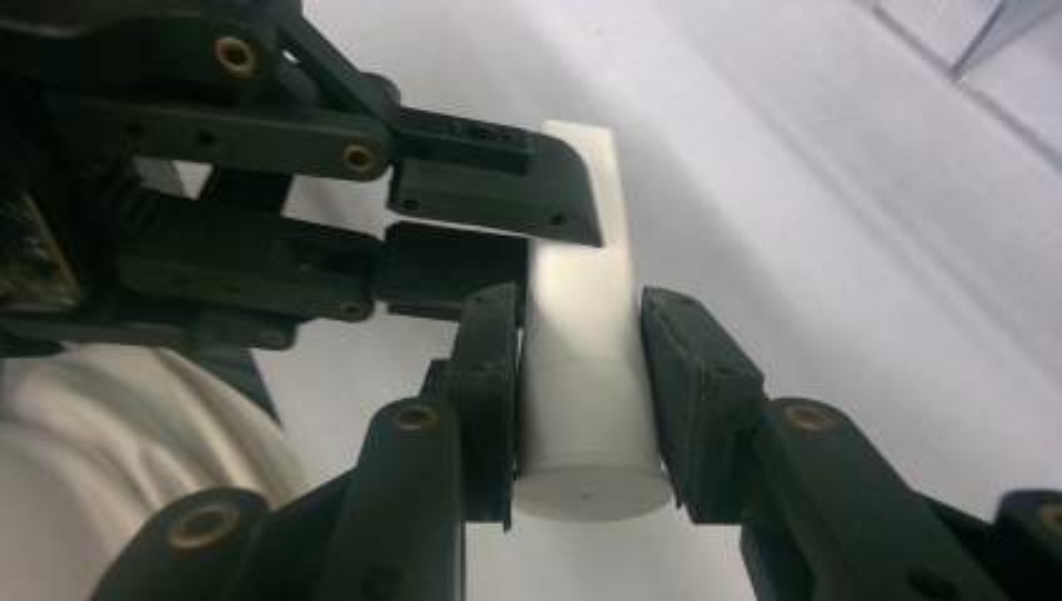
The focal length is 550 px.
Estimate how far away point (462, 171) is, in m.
0.102
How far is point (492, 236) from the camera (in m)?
0.135
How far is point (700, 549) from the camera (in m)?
0.157
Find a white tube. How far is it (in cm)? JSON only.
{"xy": [592, 479], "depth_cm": 7.4}
